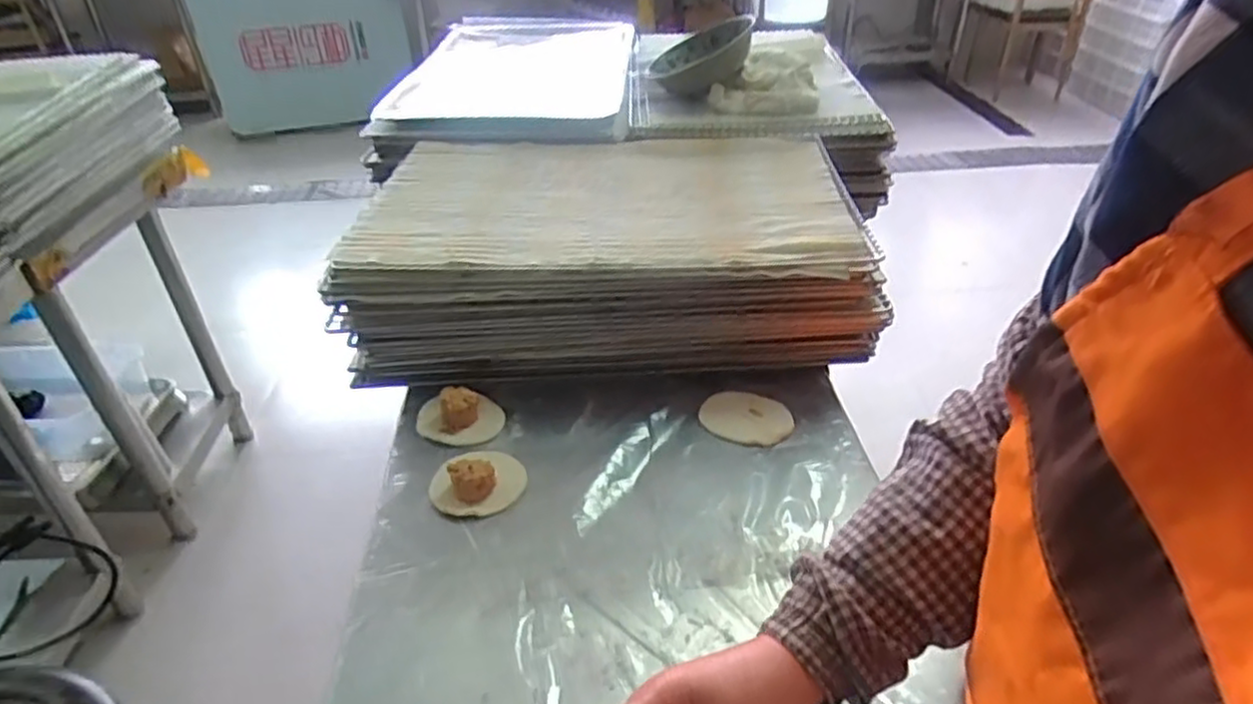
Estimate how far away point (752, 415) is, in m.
0.777
